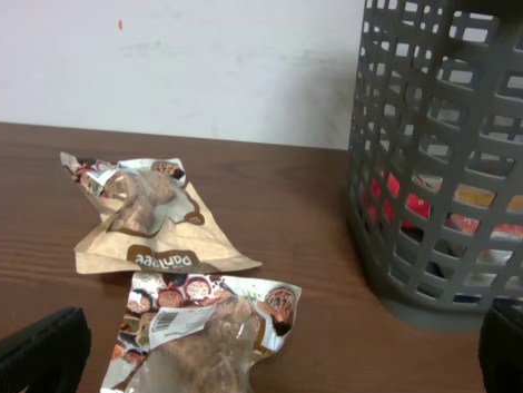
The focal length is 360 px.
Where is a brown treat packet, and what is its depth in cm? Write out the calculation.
Location: (208, 323)
Endpoints: (118, 336), (284, 340)
Span in the image = √((284 − 118)² + (340 − 336)²) = 166 px
True span ≈ 12.2 cm
Distance from the camera = focal length × true span / span in the image = 360 × 12.2 / 166 = 26.5 cm
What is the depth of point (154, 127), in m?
0.611
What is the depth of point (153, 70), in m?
0.561
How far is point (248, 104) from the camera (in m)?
0.589
